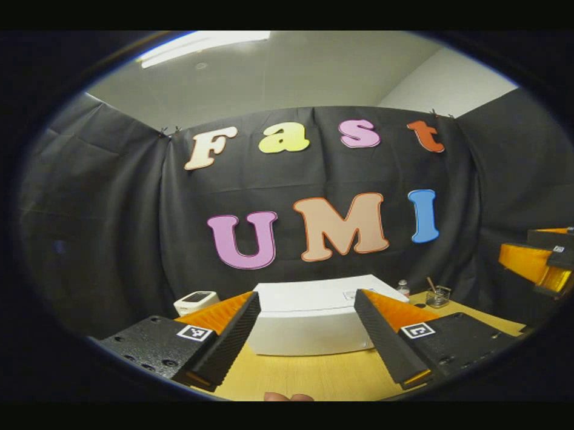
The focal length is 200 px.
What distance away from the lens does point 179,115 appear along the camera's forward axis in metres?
1.749

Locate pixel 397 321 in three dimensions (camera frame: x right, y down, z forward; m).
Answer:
(0.059, 0.067, 0.078)

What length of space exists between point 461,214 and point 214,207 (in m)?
1.132

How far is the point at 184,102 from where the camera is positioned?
1548mm

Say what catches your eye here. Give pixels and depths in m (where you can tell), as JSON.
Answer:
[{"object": "white microwave oven", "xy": [310, 322], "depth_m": 0.380}, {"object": "wooden table", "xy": [310, 377]}]

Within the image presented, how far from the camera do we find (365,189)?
28.62 inches

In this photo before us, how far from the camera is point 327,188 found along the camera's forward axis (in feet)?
2.430

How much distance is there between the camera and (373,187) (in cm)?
72.3

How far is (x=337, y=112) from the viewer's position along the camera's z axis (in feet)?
2.507

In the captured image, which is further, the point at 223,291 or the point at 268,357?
the point at 223,291

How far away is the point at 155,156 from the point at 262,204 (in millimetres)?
645

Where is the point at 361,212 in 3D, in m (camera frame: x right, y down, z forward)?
(0.293, -0.011, 0.722)

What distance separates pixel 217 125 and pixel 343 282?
3.137ft

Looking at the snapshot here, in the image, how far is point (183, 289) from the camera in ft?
2.510

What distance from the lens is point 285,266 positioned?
2.409 feet

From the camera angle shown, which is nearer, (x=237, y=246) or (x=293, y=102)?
(x=237, y=246)

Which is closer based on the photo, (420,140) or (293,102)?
(420,140)

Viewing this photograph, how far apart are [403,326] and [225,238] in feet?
2.487
